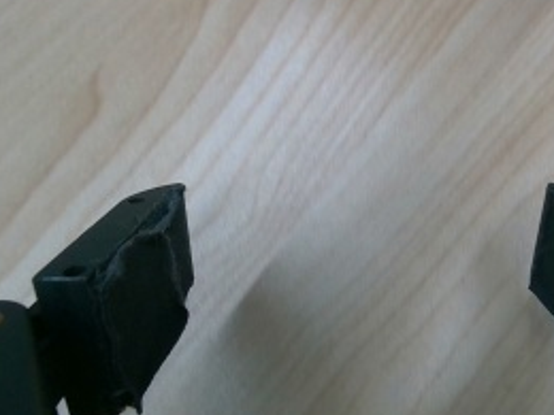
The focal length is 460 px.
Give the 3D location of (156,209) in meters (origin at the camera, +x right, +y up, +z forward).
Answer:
(-0.020, 0.000, 0.082)

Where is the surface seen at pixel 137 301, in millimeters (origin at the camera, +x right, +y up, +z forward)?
(-21, -14, 73)

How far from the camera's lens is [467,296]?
102 millimetres

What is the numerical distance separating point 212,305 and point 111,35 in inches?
3.88

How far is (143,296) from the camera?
7.5cm

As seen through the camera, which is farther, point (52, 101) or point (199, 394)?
point (52, 101)

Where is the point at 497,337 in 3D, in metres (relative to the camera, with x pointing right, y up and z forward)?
(0.049, -0.029, 0.098)

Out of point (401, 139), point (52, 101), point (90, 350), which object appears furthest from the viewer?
point (52, 101)

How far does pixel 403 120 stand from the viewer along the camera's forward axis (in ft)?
0.405

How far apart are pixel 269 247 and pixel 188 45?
7.3 centimetres

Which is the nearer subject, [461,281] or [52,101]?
[461,281]

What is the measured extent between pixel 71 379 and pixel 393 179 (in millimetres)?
84

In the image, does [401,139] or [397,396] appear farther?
[401,139]

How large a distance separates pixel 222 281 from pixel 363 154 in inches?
1.94

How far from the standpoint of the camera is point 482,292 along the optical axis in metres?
0.102

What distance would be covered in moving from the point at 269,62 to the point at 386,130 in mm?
42

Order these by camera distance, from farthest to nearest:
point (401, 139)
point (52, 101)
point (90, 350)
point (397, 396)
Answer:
point (52, 101) > point (401, 139) > point (397, 396) > point (90, 350)

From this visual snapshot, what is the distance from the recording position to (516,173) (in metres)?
0.111

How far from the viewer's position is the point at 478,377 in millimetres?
96

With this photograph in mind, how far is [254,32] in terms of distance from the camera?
14.6 centimetres

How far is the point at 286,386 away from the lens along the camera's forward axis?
0.105 metres

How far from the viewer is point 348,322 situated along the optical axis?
10.7cm
